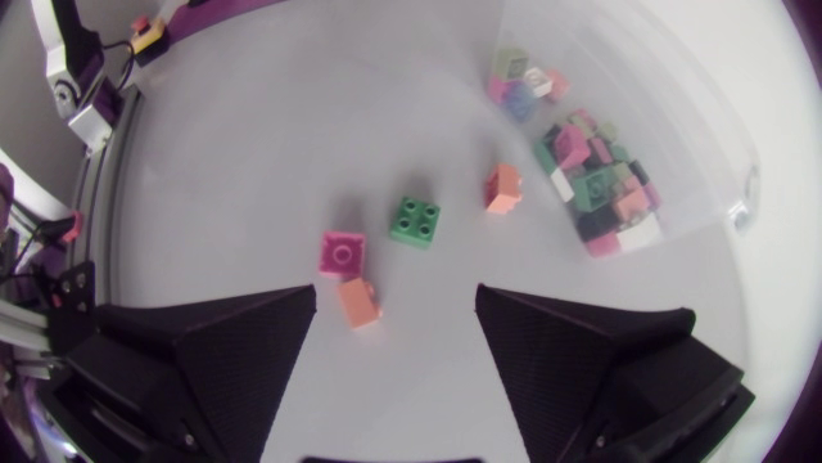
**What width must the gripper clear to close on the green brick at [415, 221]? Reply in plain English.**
Maybe 3.2 cm.

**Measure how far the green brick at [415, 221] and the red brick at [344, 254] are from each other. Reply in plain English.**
They're about 5.9 cm apart.

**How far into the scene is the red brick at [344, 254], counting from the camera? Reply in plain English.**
Looks like 21.3 cm.

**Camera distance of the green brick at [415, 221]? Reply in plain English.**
Depth: 22.5 cm.

